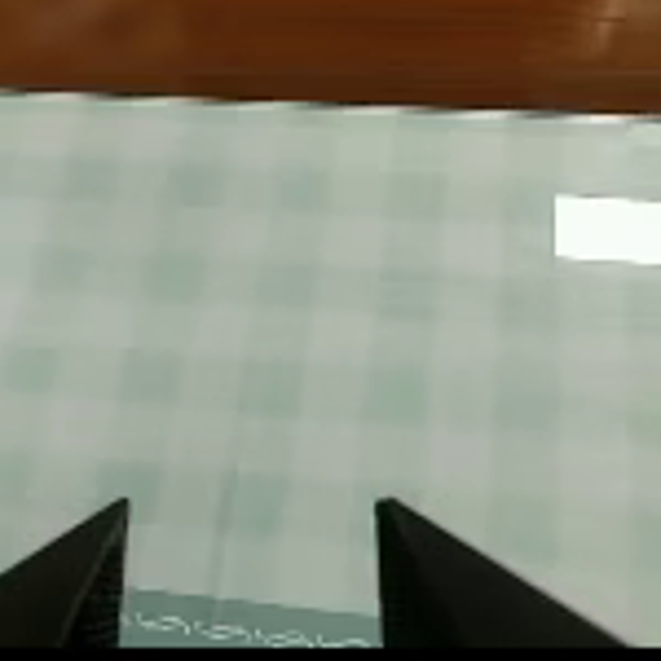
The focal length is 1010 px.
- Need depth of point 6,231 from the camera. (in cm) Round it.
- 71 cm from the camera.
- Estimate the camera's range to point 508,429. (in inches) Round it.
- Close to 25 in.
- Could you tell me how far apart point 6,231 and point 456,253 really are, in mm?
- 319 mm or so.
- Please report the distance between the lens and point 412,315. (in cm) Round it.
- About 67 cm from the camera.
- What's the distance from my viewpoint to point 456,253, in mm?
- It's about 690 mm away.
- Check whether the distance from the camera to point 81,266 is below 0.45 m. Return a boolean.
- False
